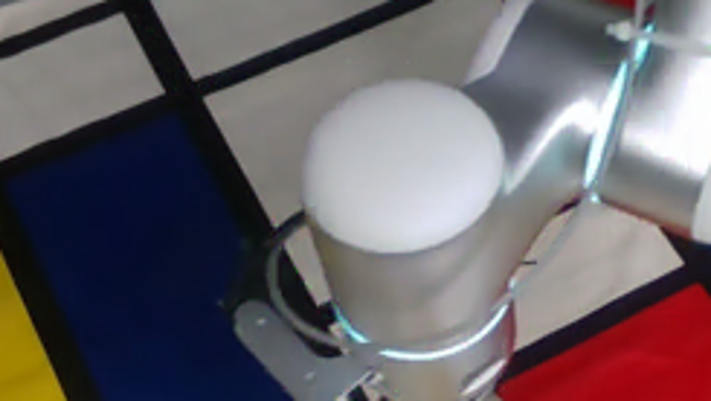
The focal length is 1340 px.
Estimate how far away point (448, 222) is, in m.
0.600
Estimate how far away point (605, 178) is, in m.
0.681
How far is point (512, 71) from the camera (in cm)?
65.1
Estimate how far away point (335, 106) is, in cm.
59.1
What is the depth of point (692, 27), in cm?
63.8
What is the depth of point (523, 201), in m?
0.655
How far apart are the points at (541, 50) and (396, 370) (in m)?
0.189
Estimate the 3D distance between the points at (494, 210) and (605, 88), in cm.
8.8
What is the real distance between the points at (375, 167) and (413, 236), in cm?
3.9
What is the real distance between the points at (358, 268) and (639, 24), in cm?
19.5
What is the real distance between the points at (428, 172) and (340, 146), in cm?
4.0
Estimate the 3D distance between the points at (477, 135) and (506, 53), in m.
0.086
